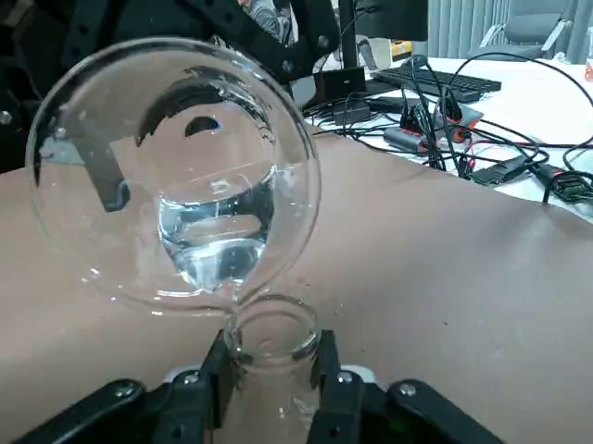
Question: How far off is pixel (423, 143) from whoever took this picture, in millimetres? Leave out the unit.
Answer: 615

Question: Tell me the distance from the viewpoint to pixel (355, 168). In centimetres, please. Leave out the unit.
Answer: 62

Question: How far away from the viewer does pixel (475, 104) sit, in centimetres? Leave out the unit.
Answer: 78

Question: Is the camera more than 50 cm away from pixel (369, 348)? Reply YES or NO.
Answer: NO

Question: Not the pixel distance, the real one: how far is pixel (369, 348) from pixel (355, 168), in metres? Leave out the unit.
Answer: 0.38

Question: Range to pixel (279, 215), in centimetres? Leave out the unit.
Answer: 21

